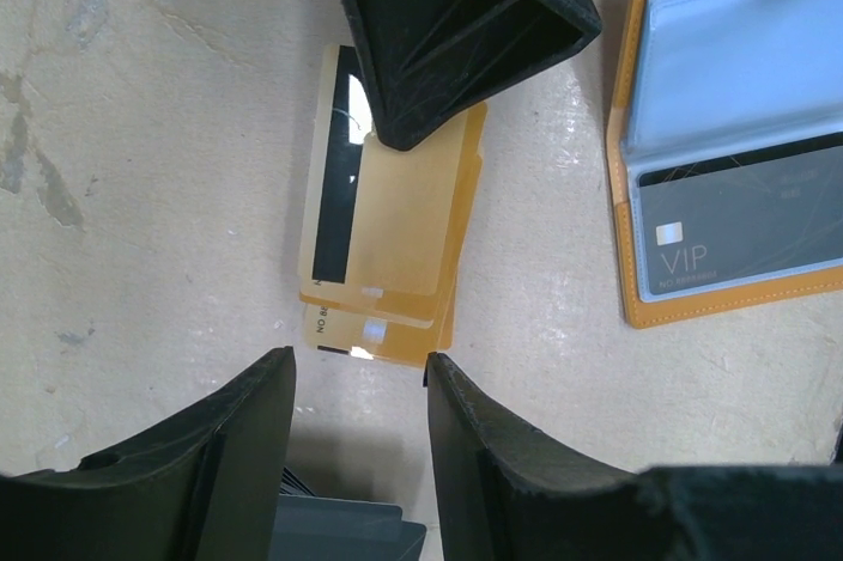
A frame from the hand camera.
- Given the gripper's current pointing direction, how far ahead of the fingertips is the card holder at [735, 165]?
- The fingertips would draw level with the card holder at [735, 165] after a forward move of 3.7 inches.
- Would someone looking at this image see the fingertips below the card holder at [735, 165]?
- Yes.
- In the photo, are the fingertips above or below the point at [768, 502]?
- The fingertips appear above the point at [768, 502] in the photo.
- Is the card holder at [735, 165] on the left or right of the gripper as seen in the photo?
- For alignment with the card holder at [735, 165], the direction of travel is right.
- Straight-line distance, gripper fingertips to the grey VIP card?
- The Euclidean distance from the gripper fingertips to the grey VIP card is 7.1 inches.
